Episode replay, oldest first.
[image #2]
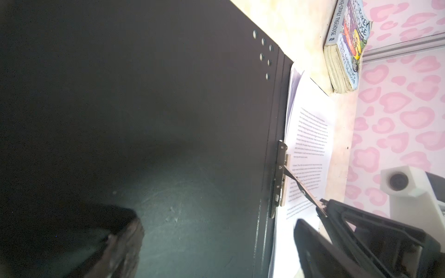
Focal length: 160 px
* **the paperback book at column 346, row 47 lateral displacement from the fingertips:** Right: 27.2cm
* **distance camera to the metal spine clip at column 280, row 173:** 20.2cm
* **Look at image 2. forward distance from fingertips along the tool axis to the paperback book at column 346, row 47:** 29.8cm
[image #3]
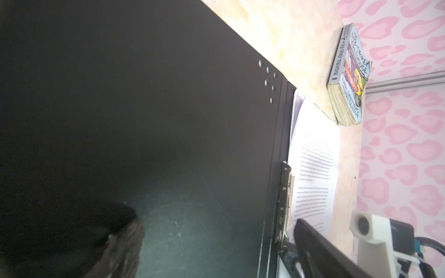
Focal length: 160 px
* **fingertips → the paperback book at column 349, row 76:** 43.0cm
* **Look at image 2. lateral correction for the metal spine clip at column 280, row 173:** Right: 8.5cm
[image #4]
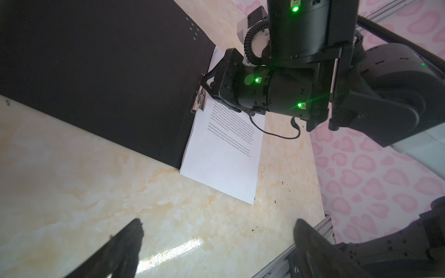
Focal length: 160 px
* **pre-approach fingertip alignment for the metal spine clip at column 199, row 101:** Left: 3.2cm; up: 1.0cm
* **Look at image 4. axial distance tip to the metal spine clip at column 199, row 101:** 25.5cm
